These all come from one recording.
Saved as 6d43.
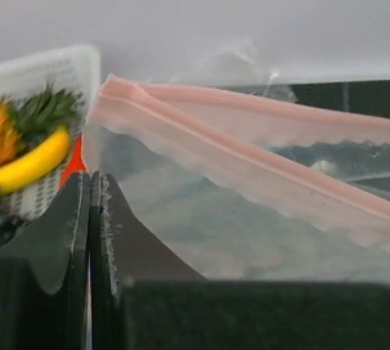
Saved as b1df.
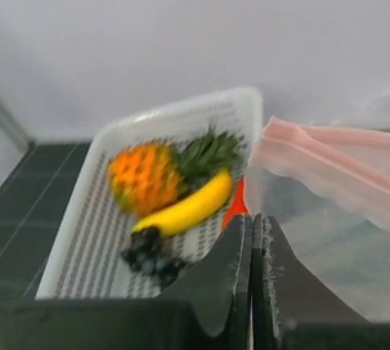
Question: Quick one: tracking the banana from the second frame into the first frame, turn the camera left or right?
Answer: left

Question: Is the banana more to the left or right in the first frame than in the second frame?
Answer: left

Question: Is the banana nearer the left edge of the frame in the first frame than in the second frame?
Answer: yes

